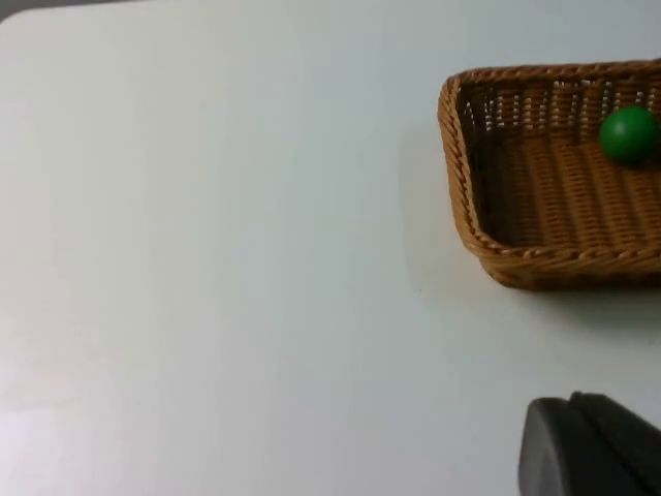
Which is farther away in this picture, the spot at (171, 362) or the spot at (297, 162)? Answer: The spot at (297, 162), it's more distant.
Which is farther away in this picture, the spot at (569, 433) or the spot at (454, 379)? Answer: The spot at (454, 379), it's more distant.
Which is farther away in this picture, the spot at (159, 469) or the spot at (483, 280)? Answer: The spot at (483, 280), it's more distant.
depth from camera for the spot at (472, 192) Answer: The spot at (472, 192) sits about 45.7 cm away.
